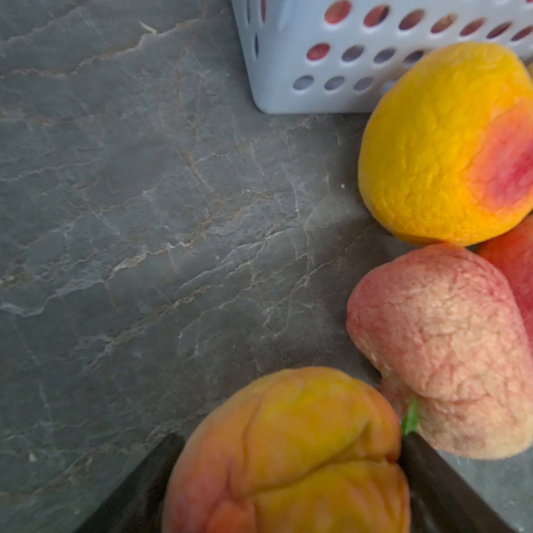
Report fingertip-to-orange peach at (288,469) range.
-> 29 millimetres
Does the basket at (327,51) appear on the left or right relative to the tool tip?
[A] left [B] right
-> B
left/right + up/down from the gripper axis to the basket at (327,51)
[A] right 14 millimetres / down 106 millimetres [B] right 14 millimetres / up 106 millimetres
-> B
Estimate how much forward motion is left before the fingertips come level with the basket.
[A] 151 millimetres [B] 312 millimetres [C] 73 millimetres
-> C
